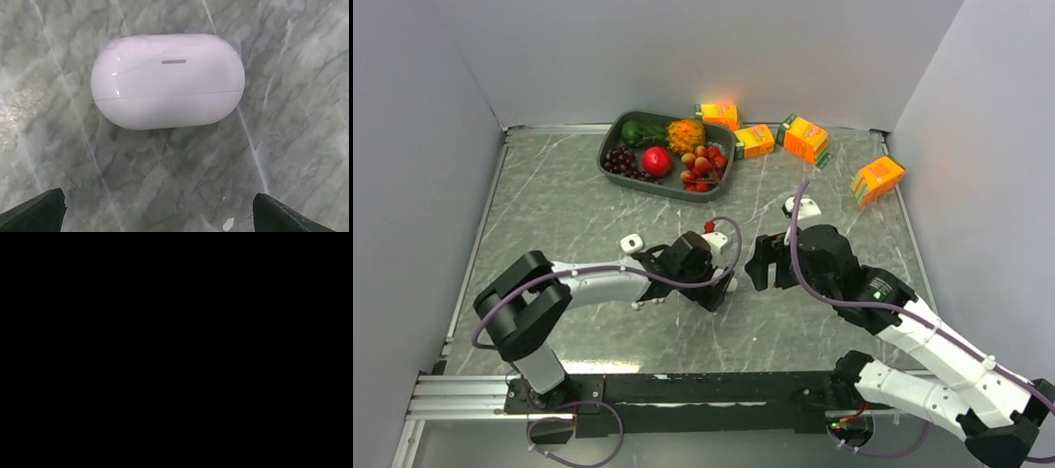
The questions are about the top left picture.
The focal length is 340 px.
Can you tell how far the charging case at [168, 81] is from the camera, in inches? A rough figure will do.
around 5 inches

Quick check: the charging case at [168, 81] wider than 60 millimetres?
no

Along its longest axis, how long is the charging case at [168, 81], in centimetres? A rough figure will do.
around 7 centimetres

